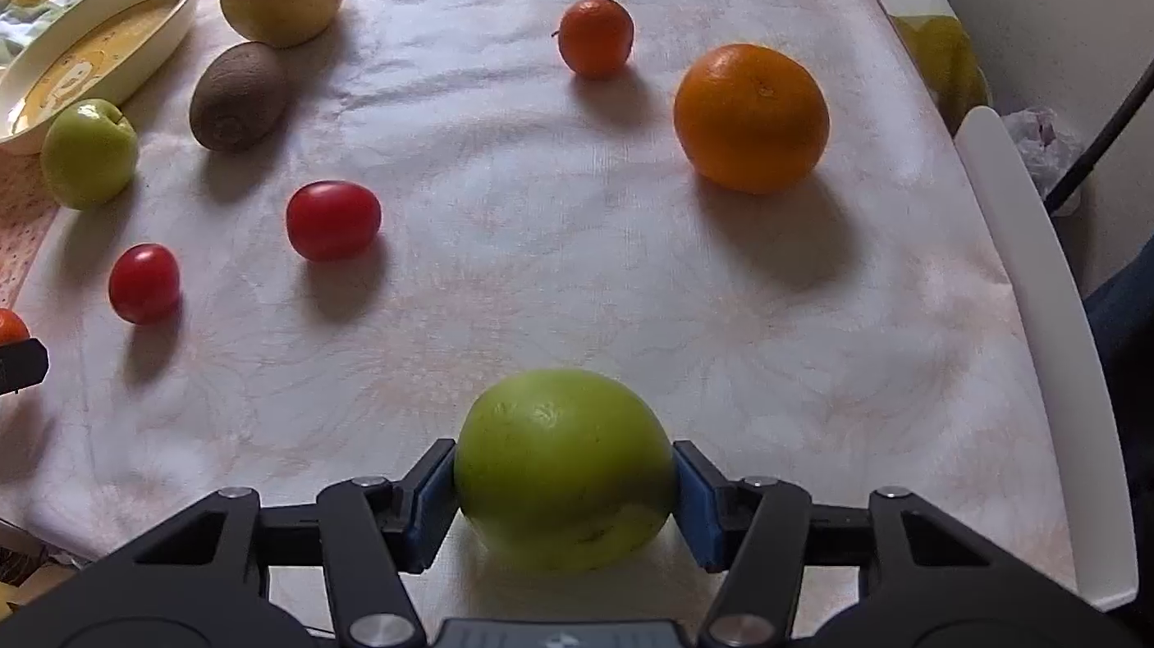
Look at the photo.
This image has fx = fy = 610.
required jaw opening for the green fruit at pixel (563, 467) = 1.8 inches
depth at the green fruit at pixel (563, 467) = 4.5 inches
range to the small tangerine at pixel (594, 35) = 9.8 inches
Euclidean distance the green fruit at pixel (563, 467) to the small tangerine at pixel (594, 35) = 7.9 inches
